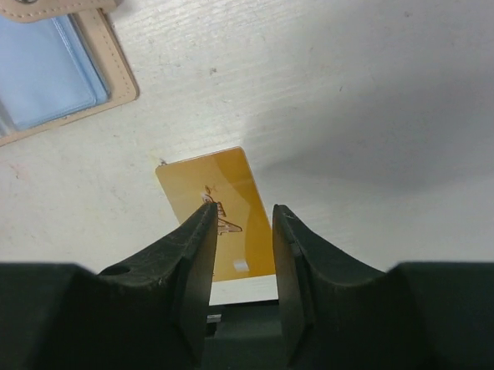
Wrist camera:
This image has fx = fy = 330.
Q1. Please report the distance between the fingertips and the gold credit card @ (220, 178). Give it in cm. Number only.
A1. 3.7

Q2. In the left-right direction, how far is the card holder @ (56, 68) from the fingers, in cm?
A2. 9.3 left

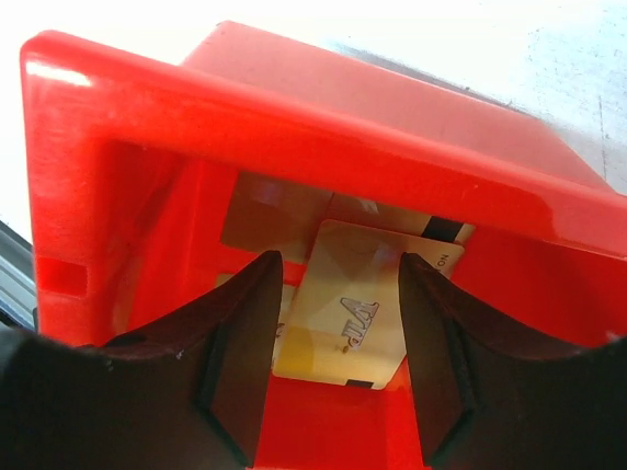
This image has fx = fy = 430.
Q3. Please report the distance between the fingertips and the red plastic bin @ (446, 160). Give it in cm. Number only.
A3. 8.9

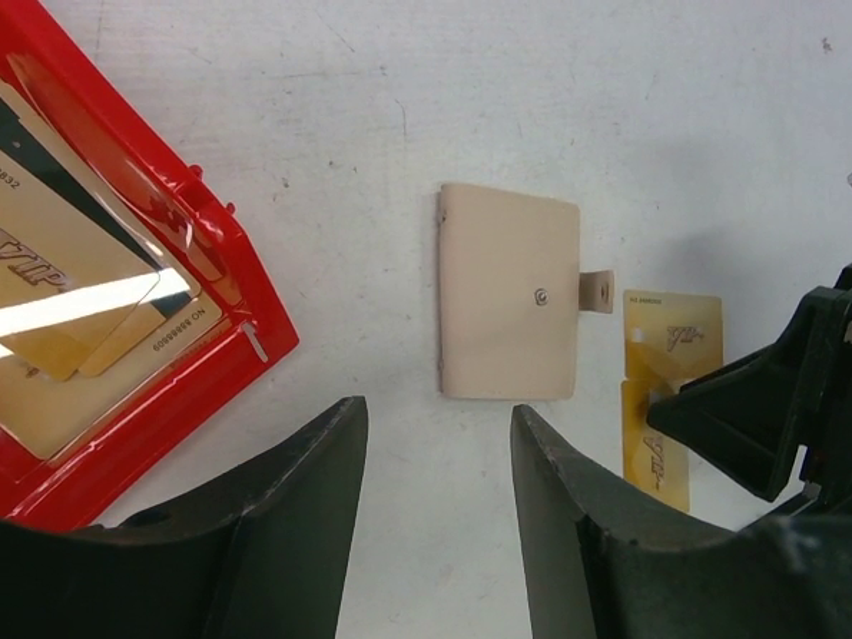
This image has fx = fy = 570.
Q4. Please report the distance between the fingertips and the yellow card @ (673, 330). Give it in cm. Number only.
A4. 24.9

